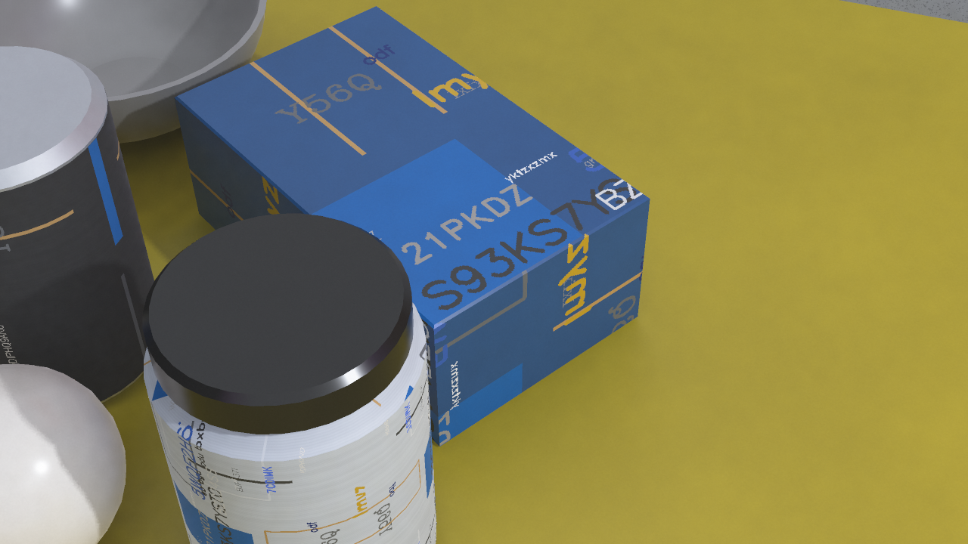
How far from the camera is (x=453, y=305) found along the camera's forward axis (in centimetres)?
41.9

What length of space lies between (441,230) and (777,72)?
9.21 inches

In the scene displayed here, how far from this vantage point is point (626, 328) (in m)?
0.49

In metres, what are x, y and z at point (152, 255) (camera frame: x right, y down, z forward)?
(-0.131, -0.006, 0.524)

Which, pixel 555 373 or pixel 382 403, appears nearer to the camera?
pixel 382 403

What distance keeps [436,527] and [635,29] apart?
0.30 meters

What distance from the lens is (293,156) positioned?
47.3 cm

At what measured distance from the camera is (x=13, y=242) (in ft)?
1.33

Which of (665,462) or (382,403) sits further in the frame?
(665,462)

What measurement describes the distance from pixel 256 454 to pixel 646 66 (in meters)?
0.34

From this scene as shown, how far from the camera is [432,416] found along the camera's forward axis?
0.45 meters

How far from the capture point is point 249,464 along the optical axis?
0.34 metres

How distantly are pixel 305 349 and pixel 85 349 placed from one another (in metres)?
0.14

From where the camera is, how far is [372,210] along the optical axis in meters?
0.45

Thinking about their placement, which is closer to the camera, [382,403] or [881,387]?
[382,403]

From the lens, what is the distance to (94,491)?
39.2 centimetres

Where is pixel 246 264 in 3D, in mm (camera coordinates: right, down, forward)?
(-64, -2, 357)
